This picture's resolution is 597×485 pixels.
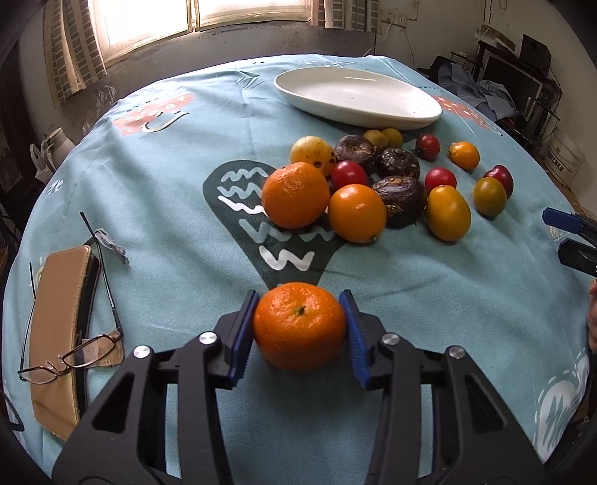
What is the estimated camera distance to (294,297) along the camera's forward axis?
0.099 meters

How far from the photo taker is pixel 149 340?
0.106m

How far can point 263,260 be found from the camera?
0.142 m

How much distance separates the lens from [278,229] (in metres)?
0.156

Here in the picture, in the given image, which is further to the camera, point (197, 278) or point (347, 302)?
point (197, 278)

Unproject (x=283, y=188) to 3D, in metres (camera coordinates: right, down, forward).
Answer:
(-0.009, -0.029, 0.136)

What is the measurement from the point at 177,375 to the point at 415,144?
11.69 inches

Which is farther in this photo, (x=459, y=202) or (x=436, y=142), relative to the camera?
(x=436, y=142)

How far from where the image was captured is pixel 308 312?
0.093m

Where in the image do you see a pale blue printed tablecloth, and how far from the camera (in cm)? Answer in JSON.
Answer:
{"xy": [179, 179], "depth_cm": 18.7}

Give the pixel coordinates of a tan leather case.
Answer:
(60, 321)

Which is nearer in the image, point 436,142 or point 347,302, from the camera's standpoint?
point 347,302

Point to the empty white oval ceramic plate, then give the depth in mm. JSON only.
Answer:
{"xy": [358, 98], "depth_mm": 307}

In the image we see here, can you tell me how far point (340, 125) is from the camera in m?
0.247

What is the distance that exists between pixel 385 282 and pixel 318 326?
6.3 centimetres

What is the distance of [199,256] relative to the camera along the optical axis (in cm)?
14.1

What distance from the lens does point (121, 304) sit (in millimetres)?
118

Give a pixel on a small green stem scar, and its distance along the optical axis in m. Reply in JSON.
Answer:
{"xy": [301, 310], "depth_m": 0.093}

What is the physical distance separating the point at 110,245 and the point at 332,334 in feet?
0.557

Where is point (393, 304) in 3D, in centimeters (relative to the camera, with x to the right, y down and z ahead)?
(5.7, 4.0, 12.4)

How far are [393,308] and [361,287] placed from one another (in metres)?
0.024
